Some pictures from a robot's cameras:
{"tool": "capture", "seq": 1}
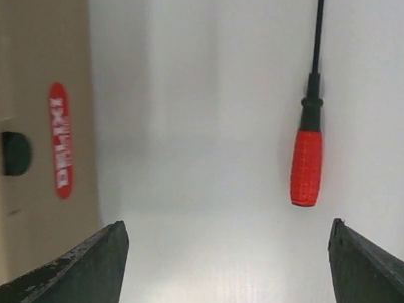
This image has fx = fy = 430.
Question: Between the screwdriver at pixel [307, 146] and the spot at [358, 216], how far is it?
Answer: approximately 7.6 centimetres

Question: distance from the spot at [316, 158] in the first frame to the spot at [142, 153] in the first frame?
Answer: approximately 14.2 centimetres

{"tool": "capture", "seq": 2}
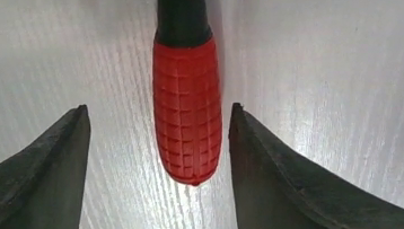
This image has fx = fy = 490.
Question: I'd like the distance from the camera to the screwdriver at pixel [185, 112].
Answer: approximately 15.5 centimetres

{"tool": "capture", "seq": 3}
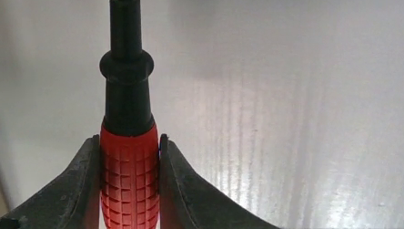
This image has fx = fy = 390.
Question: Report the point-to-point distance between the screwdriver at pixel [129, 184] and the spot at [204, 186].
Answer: approximately 4.4 centimetres

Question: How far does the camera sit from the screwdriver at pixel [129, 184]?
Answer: approximately 13.4 centimetres

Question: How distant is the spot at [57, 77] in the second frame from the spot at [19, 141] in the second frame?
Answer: approximately 3.9 centimetres

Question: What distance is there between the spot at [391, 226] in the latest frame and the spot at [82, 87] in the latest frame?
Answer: approximately 17.0 centimetres

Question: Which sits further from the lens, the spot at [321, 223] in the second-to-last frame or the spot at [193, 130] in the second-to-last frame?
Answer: the spot at [193, 130] in the second-to-last frame

